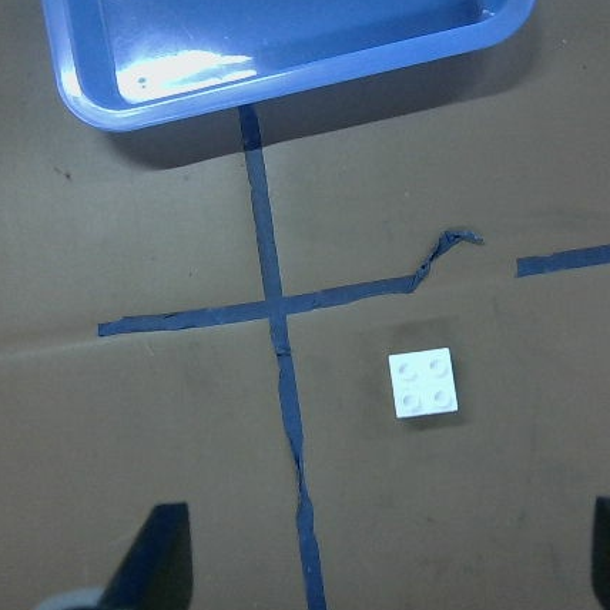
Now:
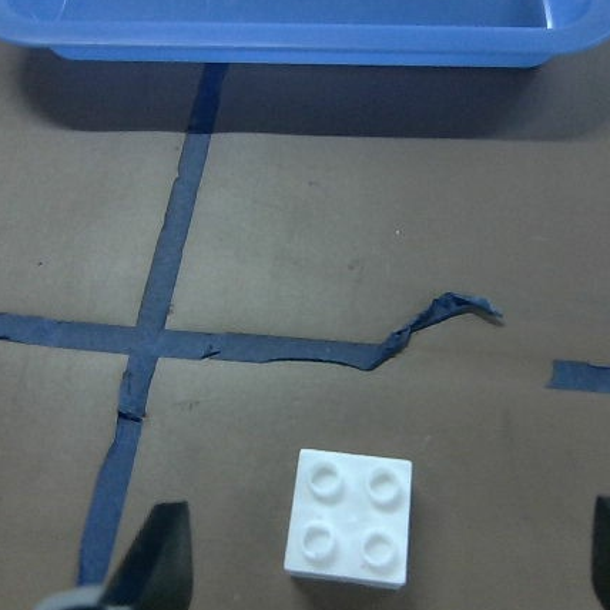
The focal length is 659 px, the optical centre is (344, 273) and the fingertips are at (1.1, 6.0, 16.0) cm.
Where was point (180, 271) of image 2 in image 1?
[278, 256]
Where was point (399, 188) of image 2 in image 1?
[399, 160]
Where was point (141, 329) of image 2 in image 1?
[269, 300]
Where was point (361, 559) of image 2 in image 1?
[433, 404]
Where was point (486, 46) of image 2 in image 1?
[439, 48]
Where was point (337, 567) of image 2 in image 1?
[423, 410]
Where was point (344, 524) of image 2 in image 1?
[421, 389]
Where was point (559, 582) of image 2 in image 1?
[535, 383]
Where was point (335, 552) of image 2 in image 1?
[420, 404]
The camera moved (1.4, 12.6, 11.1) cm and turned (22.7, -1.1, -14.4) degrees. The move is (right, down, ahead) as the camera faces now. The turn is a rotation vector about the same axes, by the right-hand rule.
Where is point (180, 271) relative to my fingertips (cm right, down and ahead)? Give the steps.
In image 1: (278, 256)
Lens distortion: small
With the camera's turn undone = (278, 256) rotated by (-22.7, 1.1, 14.4) degrees = (259, 510)
Parallax in y = 510 - 271 = 239 px
Pixels from centre = 510 - 273 = 237 px
Depth = (focal length * move down - pixels from centre * move ahead) / parallax = (659 * 12.6 - 237 * 11.1) / 239 = (8303.4 - 2630.7) / 239 = 5672.7 / 239 = 23.7 cm
Right of the camera = (x - centre x) * depth / focal length = (180 - 344) * 23.7 / 659 = -5.9 cm
Down from the camera = (y - centre y) * depth / focal length = (271 - 273) * 23.7 / 659 = -0.1 cm
From the fingertips = (right, down, depth) - fingertips = (-5.9, -0.1, 23.7) - (1.1, 6.0, 16.0) = (-7.0, -6.1, 7.7) cm
Between the fingers? no
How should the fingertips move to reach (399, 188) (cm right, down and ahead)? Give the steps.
In image 1: (399, 160)
Lens distortion: small
With the camera's turn undone = (399, 160) rotated by (-22.7, 1.1, 14.4) degrees = (406, 441)
Parallax in y = 441 - 188 = 253 px
Pixels from centre = 441 - 273 = 168 px
Depth = (focal length * move down - pixels from centre * move ahead) / parallax = (659 * 12.6 - 168 * 11.1) / 253 = (8303.4 - 1864.8) / 253 = 6438.6 / 253 = 25.4 cm
Right of the camera = (x - centre x) * depth / focal length = (399 - 344) * 25.4 / 659 = 2.1 cm
Down from the camera = (y - centre y) * depth / focal length = (188 - 273) * 25.4 / 659 = -3.3 cm
From the fingertips = (right, down, depth) - fingertips = (2.1, -3.3, 25.4) - (1.1, 6.0, 16.0) = (1.0, -9.3, 9.4) cm
Between the fingers? no
